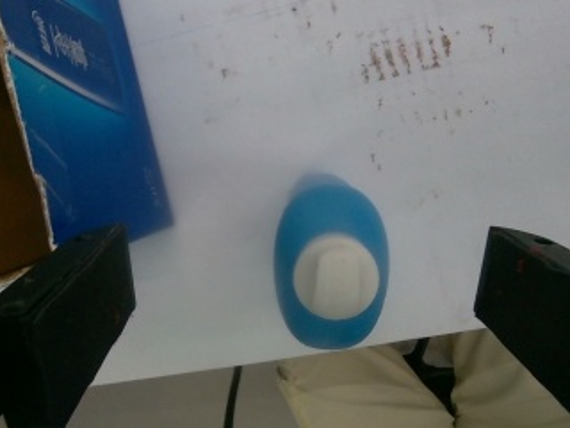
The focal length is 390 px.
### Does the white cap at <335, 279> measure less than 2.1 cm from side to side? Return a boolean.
false

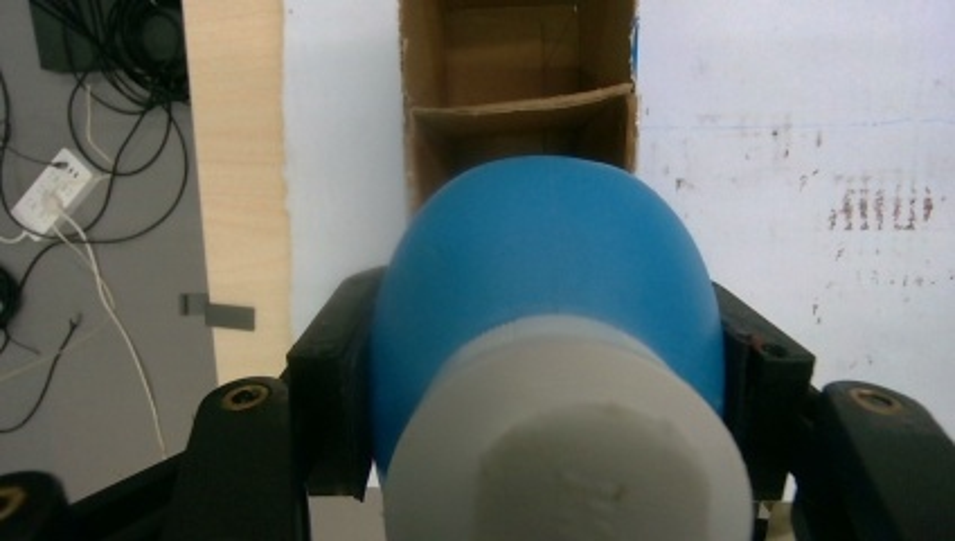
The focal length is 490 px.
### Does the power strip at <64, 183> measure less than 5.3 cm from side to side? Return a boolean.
false

